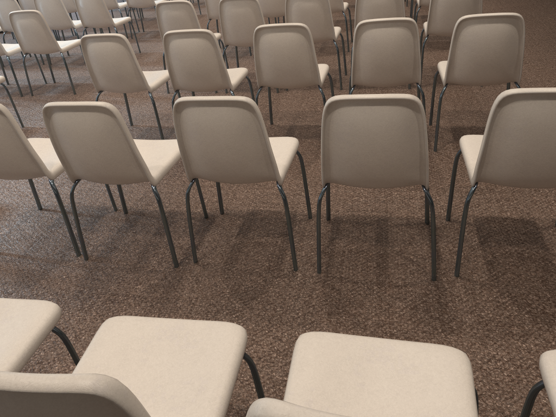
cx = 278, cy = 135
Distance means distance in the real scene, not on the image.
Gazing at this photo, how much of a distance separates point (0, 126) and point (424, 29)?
11.1 feet

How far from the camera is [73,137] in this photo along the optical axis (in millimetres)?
2028

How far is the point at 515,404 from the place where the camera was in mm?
1552

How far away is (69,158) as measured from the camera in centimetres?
215

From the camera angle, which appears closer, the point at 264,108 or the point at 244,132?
the point at 244,132

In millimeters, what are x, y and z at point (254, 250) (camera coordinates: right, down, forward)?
(-116, 578, 2391)

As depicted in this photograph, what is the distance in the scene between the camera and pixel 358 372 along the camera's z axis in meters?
1.20

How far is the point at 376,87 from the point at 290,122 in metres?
1.00

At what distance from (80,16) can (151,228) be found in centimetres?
410

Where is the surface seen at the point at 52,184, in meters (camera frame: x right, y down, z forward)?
(-1.11, 0.25, 2.34)

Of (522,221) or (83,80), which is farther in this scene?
(83,80)

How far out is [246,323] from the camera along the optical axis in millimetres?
1966

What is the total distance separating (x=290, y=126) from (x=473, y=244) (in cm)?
177

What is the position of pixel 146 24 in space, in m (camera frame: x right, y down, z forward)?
(-2.23, -1.87, 8.06)

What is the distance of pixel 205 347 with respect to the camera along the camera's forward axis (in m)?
1.30

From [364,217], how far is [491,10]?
5167 mm

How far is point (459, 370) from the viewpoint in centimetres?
116

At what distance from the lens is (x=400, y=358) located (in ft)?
4.00

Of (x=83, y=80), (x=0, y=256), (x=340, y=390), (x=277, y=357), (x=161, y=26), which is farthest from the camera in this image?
(x=83, y=80)

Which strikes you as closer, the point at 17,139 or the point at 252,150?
the point at 252,150

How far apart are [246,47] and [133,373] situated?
5076mm

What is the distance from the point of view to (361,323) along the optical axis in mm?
1908

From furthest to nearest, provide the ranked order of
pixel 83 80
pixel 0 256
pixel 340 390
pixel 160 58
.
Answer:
pixel 160 58, pixel 83 80, pixel 0 256, pixel 340 390
